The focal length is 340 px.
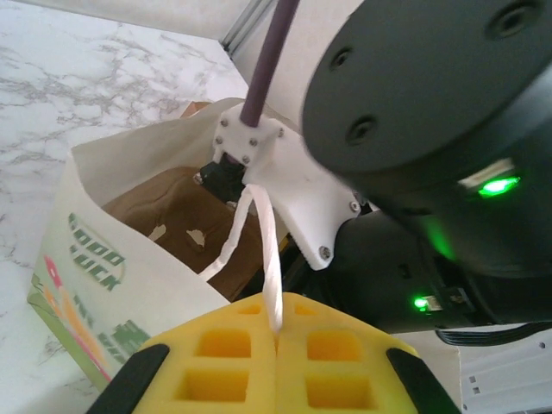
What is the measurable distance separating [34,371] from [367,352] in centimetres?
33.0

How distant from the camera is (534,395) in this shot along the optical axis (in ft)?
1.06

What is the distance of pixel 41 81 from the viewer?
424 mm

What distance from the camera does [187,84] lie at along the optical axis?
62.2 centimetres

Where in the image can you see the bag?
[95,259]

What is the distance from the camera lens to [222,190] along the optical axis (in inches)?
6.25

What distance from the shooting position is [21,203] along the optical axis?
0.34 m

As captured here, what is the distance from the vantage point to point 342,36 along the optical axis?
0.08 metres

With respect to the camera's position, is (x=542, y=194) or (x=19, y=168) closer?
(x=542, y=194)

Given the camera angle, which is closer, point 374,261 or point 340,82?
point 340,82

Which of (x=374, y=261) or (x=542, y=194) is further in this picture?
(x=374, y=261)

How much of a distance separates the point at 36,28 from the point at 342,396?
1.943ft

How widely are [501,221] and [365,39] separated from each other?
47 mm

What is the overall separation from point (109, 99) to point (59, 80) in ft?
0.21

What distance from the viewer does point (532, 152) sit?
5.0cm

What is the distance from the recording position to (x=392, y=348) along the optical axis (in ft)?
0.21

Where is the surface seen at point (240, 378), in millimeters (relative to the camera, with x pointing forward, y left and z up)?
(58, 6, -30)

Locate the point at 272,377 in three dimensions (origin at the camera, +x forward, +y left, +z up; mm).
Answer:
(57, 0, -29)
